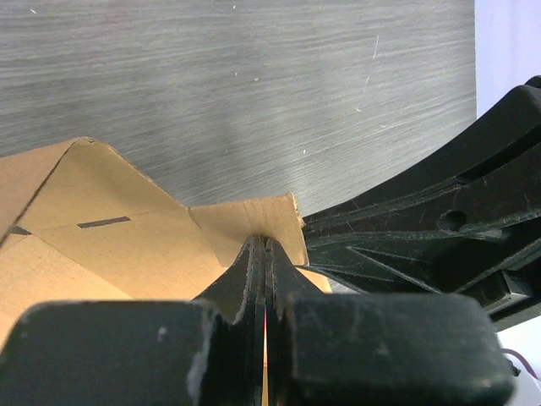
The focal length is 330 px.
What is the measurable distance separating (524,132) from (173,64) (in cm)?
24.9

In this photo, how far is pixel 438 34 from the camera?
1.519 feet

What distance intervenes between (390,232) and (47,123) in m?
0.238

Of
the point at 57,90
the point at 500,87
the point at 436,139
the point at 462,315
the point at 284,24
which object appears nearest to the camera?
the point at 462,315

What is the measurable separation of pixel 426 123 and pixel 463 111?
0.104 meters

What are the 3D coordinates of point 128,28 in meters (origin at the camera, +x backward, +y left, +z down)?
(-0.251, 0.109, -0.135)

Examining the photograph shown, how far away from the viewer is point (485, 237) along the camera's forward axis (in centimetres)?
11.8

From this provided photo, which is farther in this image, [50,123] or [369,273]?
[50,123]

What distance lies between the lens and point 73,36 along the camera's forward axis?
23.2 centimetres

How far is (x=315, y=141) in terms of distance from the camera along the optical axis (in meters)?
0.368

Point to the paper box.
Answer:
(127, 228)

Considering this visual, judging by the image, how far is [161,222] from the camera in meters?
0.153

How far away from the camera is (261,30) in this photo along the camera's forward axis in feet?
1.024

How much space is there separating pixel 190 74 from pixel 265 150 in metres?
0.098

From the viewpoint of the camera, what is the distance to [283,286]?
3.53 inches

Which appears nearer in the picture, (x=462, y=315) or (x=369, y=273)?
(x=462, y=315)

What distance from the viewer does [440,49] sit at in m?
0.471

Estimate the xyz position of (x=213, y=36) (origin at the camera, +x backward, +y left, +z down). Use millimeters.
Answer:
(-288, 51, -147)
